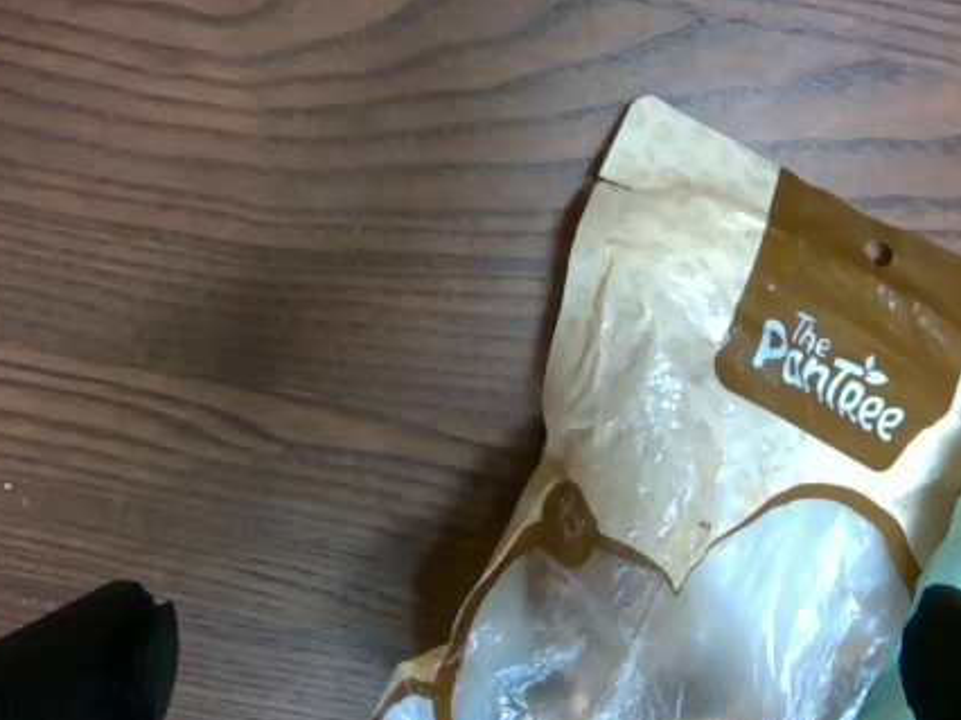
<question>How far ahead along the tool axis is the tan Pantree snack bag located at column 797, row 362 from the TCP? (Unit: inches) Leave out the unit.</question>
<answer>3.7</answer>
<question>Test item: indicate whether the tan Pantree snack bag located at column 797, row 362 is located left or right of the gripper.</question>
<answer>right</answer>
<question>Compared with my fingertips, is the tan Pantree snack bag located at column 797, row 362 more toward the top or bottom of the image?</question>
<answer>top</answer>
